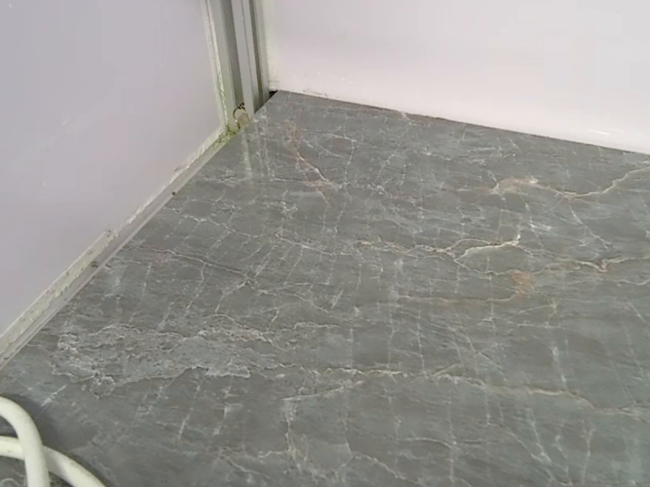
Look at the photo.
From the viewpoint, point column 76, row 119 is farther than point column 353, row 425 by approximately 4.6in.
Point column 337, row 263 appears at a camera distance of 12.1in.
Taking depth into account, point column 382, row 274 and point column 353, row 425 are 3.6in apart.
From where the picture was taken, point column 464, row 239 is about 12.6in away.
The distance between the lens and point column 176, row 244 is 12.8in.
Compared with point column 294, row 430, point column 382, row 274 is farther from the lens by 2.8in.
